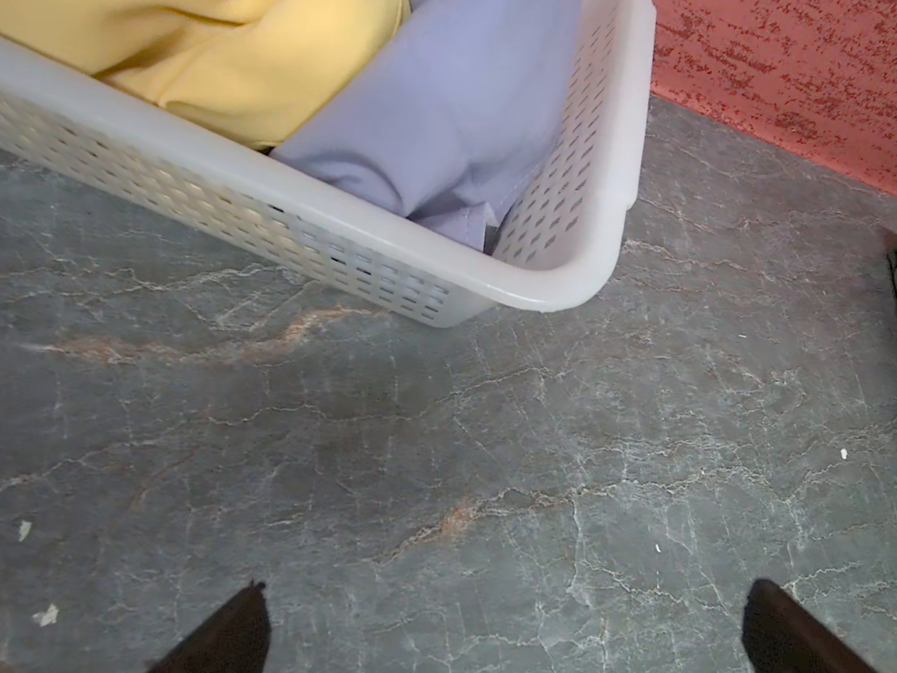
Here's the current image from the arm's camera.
Question: on the wrist cam picture how far up or down is the white basket at (612,134) from where the fingers aim
In m, please.
Answer: up 0.067 metres

Question: Would you need to slide right to line up with the white basket at (612,134)?
Answer: yes

Question: In this wrist-cam shot, is the lavender-grey skirt at (474,96) on the left or the right side of the fingers?
Answer: left

Question: Looking at the image, how far left or right of the fingertips is the mustard yellow skirt at (198,10)? In m, please.
Answer: left 0.093 metres

Question: Robot self-check: advance 0.24 metres in gripper direction; still short of the white basket at (612,134)?
Answer: no

Question: How far should I advance the hand so its fingertips are level with the mustard yellow skirt at (198,10)? In m, please.
Answer: 0.107 metres

Question: how far in front of the tool tip is the lavender-grey skirt at (474,96), along the approach
In m, please.
Answer: 0.124 metres

